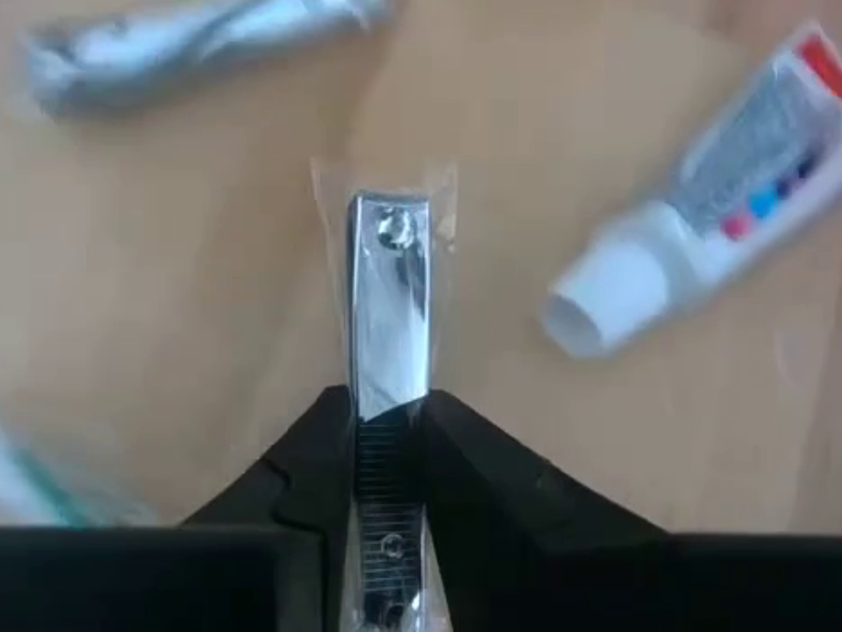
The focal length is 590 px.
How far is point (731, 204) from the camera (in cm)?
11.0
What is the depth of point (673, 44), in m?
0.14
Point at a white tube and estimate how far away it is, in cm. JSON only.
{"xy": [803, 137], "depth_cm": 11.9}
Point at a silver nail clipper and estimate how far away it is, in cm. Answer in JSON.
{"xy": [387, 260], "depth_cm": 10.5}
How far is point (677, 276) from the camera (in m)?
0.10
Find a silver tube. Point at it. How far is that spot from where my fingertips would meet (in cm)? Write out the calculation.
Where the fingertips would meet: at (398, 411), depth ≈ 10.9 cm
Silver tube: at (107, 63), depth ≈ 12.1 cm
Forward = object depth − fingertip depth = 12.1 − 10.9 = 1.2 cm
Right of the fingertips ≈ -5.9 cm
Down from the fingertips ≈ -7.0 cm
Straight-line distance = √(forward² + right² + down²) = √(1.2² + (-5.9)² + (-7.0)²) = 9.2 cm
